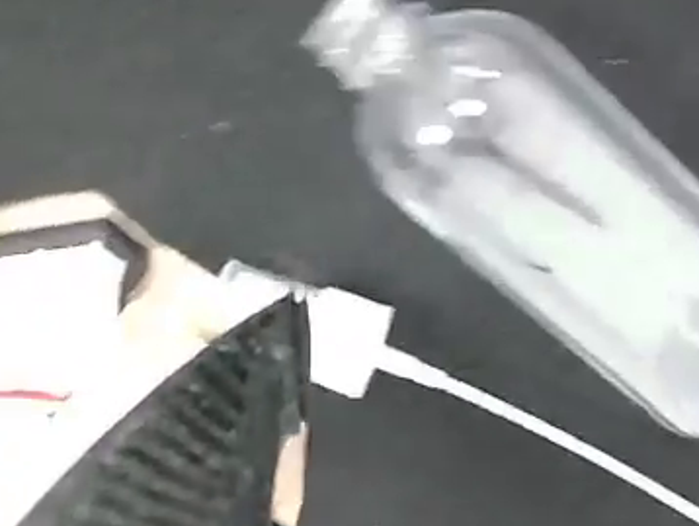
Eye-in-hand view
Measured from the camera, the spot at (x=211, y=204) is 20.7 centimeters away.
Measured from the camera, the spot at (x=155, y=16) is 18.4 centimeters away.
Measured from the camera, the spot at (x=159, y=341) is 23.0 centimeters away.
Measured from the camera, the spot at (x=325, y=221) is 20.5 centimeters away.
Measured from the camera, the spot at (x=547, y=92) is 17.8 centimeters away.
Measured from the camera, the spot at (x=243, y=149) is 19.8 centimeters away.
